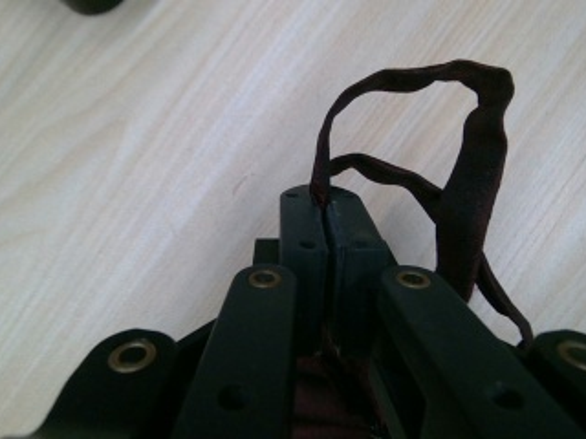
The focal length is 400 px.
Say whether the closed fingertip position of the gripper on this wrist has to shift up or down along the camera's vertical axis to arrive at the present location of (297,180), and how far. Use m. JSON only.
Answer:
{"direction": "up", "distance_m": 0.023}

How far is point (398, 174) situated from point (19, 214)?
156 mm

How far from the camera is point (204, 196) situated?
161 mm

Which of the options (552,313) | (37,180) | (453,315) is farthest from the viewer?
(37,180)

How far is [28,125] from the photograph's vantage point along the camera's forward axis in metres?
0.173

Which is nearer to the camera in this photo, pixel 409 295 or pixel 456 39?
pixel 409 295

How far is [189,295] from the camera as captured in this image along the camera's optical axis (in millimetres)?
156

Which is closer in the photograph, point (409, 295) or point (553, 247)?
point (409, 295)

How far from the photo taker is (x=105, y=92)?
17.2 cm

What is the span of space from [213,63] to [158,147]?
0.142 feet

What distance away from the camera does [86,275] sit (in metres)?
0.160

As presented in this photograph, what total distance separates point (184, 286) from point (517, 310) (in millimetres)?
124

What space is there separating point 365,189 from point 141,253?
9.3 cm

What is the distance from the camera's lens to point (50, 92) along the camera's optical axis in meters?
0.175

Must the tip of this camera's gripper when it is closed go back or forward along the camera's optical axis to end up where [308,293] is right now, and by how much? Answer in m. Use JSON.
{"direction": "back", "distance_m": 0.026}

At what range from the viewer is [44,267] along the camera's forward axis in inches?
6.38

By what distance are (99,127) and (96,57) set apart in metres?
0.033

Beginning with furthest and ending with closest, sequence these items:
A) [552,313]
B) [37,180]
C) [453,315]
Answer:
[37,180]
[552,313]
[453,315]

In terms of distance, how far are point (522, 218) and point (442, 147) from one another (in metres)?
0.040

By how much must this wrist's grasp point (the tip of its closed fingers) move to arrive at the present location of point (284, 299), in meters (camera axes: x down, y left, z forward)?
(0.007, 0.010, -0.042)

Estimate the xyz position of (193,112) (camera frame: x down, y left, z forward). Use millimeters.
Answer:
(-45, 42, 167)

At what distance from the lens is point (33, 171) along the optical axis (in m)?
0.169

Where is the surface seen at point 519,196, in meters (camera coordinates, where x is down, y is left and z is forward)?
(-0.009, -0.086, 0.151)

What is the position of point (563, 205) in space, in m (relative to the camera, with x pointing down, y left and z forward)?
(-0.005, -0.102, 0.150)

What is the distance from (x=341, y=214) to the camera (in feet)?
0.332

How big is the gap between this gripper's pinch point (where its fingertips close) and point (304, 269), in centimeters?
2.8
